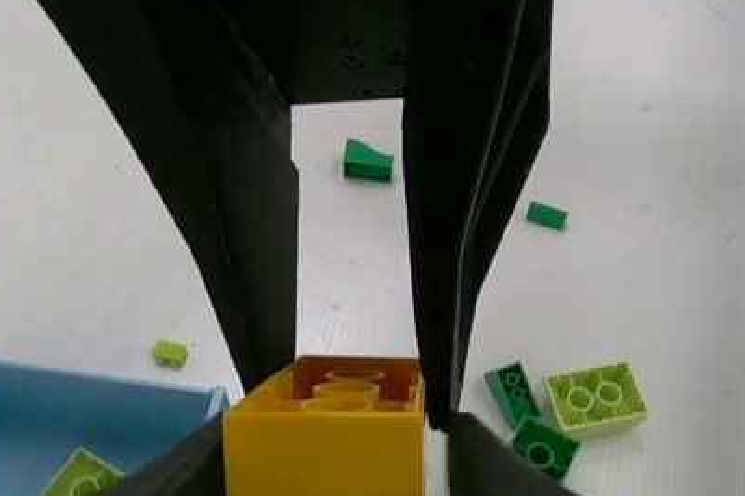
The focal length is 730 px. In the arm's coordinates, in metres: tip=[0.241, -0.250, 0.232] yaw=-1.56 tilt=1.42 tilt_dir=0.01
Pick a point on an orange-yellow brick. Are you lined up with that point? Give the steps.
Orange-yellow brick: pixel (300, 469)
Where the gripper would land if it went straight down: (340, 427)
Gap right in the image ~ -0.005 m
Gap up in the image ~ -0.020 m
Image right, in the arm's axes = (cos(yaw), sin(yaw)) = (cos(-1.56), sin(-1.56)) = (0.011, -1.000)
Image up, in the arm's axes = (-sin(yaw), cos(yaw)) = (1.000, 0.011)
Move = gap right * image right + gap up * image up = -0.005 * (0.011, -1.000) + (-0.020) * (1.000, 0.011) = (-0.020, 0.005) m
Target = tip + move = (0.241, -0.250) + (-0.020, 0.005) = (0.221, -0.245) m
Distance to move = sqrt((-0.020)**2 + 0.005**2) = 0.021 m
Lined up (within 0.02 m)? 0.021 >= 0.02, so no
